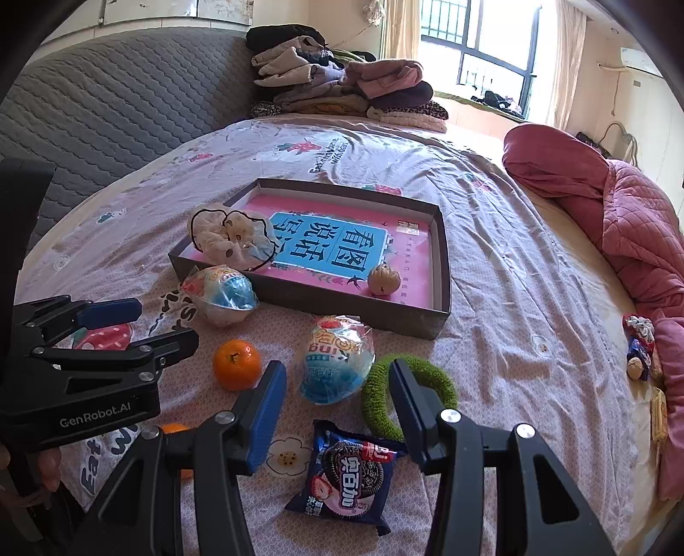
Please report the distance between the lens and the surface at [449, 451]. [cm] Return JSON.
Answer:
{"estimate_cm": 6.4}
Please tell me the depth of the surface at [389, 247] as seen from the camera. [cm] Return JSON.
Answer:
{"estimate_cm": 32.3}
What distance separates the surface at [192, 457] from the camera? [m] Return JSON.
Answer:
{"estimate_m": 0.062}
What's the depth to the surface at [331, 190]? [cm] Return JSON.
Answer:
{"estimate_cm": 38.9}
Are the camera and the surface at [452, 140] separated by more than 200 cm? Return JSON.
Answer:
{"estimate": false}
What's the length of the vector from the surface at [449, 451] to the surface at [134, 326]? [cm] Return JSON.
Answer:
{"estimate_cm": 29.0}
